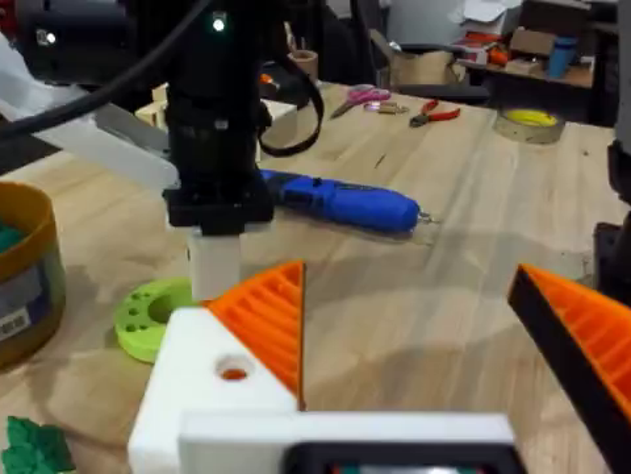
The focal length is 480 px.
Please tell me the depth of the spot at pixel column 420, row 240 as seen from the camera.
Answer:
0.529 meters from the camera.
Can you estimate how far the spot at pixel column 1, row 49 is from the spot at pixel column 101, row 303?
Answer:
Straight line: 0.227 meters.
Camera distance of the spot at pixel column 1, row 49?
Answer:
Estimated at 0.256 meters.
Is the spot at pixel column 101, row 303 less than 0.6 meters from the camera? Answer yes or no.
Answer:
Yes
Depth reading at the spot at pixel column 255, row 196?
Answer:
I'd estimate 0.293 meters.
